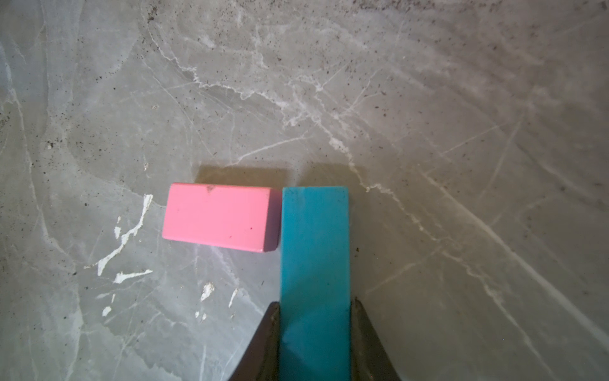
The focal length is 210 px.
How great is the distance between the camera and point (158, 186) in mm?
136

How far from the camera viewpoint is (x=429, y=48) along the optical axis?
0.351 ft

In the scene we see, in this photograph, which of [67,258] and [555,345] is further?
[67,258]

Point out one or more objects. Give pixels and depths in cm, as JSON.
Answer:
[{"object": "blue block", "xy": [315, 264], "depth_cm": 8.5}, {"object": "pink block", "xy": [219, 217], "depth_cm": 10.4}]

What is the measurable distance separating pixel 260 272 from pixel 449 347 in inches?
3.47

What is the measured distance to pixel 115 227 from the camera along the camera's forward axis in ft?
0.460

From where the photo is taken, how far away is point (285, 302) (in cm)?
8.4

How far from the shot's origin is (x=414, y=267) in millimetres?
93

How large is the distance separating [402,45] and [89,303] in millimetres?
234

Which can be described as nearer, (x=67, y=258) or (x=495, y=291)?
(x=495, y=291)

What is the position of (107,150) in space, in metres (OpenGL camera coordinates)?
(-0.146, 0.027, -0.153)

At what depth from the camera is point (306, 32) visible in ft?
0.413

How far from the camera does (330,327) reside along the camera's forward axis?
80 millimetres

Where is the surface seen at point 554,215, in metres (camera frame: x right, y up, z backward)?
(0.096, -0.008, -0.084)

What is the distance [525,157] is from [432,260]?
0.056 meters

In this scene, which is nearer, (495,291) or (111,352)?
(495,291)

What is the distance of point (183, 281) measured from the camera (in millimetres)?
122

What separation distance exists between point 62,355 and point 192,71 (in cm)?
18.8
